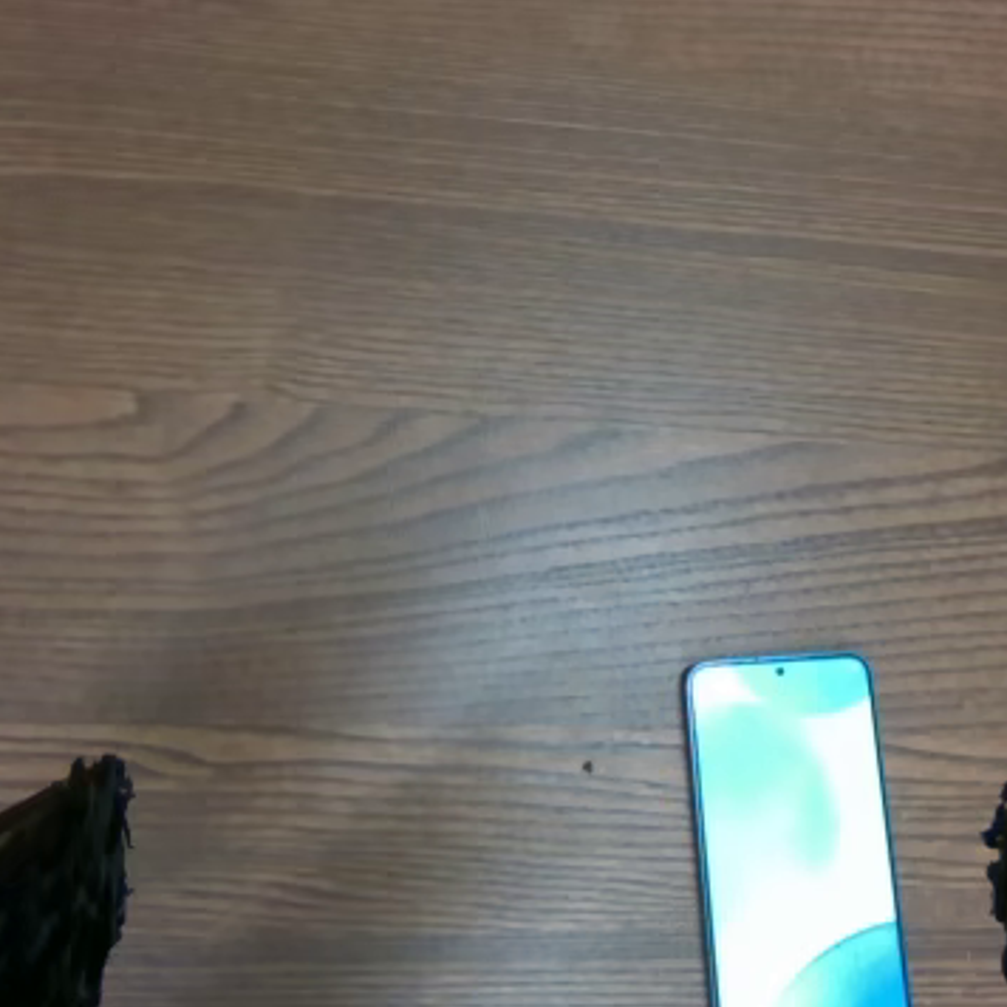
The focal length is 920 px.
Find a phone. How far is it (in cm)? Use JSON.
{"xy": [784, 756], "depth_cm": 35.0}
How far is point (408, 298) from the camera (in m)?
0.371
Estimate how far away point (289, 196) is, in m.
0.372
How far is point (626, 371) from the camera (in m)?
0.379
